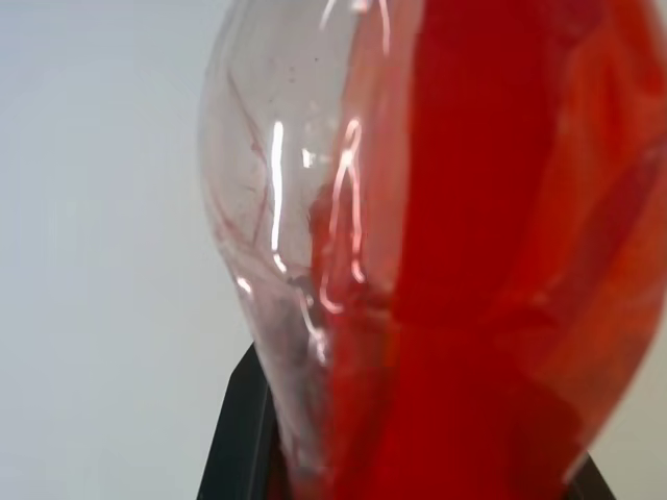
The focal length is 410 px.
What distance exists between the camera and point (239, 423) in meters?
0.06

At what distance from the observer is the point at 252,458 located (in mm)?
59

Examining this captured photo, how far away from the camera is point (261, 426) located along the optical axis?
2.51 inches

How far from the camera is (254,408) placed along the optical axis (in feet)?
0.22

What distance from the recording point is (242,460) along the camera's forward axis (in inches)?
2.33
